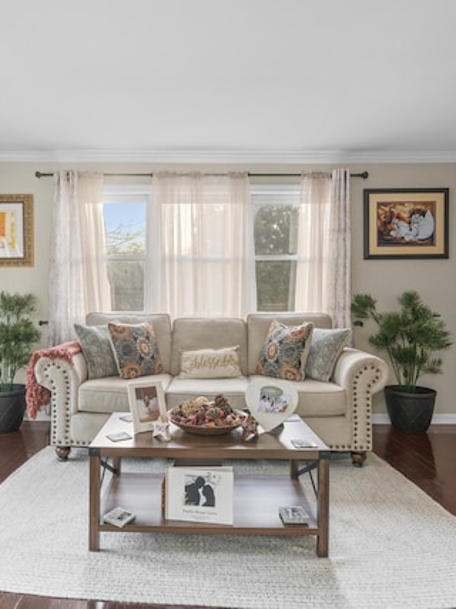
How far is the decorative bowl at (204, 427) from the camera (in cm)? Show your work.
Edges: (170, 421), (242, 422)
Real span ≈ 34.3 cm
Apparent span = √((242 - 170)² + (422 - 421)²) = 72 px
Focal length ≈ 480 px
Distance from the camera = focal length · real span / apparent span = 480 · 34.3 / 72 = 228.7 cm
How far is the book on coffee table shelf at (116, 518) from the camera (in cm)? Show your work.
Edges: (106, 512), (133, 522)
Real span ≈ 12.6 cm
Apparent span = √((133 - 106)² + (522 - 512)²) = 29 px
Distance from the camera = focal length · real span / apparent span = 480 · 12.6 / 29 = 208.6 cm
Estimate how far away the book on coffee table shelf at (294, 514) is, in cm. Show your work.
Edges: (279, 516), (309, 516)
Real span ≈ 13.4 cm
Apparent span = 309 - 279 = 30 px
Distance from the camera = focal length · real span / apparent span = 480 · 13.4 / 30 = 214.4 cm
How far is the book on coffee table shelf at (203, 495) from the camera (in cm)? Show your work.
Edges: (163, 495), (233, 495)
Real span ≈ 30.5 cm
Apparent span = 233 - 163 = 70 px
Distance from the camera = focal length · real span / apparent span = 480 · 30.5 / 70 = 209.1 cm
